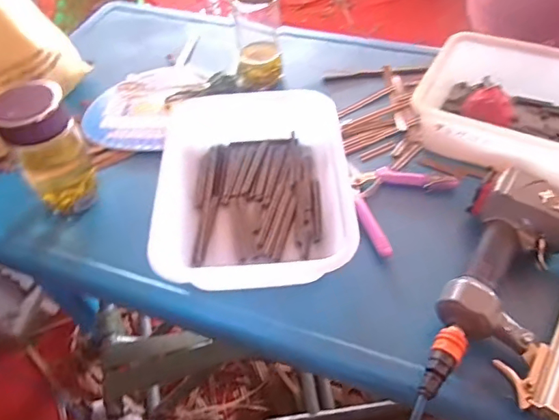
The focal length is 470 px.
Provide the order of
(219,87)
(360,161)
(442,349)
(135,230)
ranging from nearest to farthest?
1. (442,349)
2. (135,230)
3. (360,161)
4. (219,87)

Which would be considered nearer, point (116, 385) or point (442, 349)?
point (442, 349)

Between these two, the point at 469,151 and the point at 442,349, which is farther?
the point at 469,151

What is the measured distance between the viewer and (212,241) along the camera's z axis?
1.795 feet

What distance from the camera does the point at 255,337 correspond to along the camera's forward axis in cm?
48.0

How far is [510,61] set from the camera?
25.96 inches

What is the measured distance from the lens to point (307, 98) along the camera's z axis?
25.36 inches

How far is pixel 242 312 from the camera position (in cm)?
48.6

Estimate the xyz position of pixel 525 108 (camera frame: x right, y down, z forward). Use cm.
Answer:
(34.9, -14.4, 67.0)

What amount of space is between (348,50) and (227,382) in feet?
2.116

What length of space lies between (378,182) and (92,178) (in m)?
0.359

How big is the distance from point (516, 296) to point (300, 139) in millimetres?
324

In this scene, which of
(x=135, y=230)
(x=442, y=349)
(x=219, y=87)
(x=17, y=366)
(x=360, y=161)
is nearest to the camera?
(x=442, y=349)

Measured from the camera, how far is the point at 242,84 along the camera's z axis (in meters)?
0.721

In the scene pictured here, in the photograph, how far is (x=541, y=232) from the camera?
0.489 meters

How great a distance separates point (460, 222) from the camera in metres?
0.567

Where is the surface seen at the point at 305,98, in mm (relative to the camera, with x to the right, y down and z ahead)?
(36, -153, 645)

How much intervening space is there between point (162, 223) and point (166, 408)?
46.9 centimetres

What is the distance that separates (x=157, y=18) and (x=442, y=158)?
1.915 ft

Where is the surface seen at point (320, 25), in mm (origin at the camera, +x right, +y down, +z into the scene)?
(149, -677, 1732)

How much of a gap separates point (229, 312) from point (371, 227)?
184 mm

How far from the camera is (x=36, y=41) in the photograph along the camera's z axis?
0.670 m

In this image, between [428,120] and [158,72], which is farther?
[158,72]
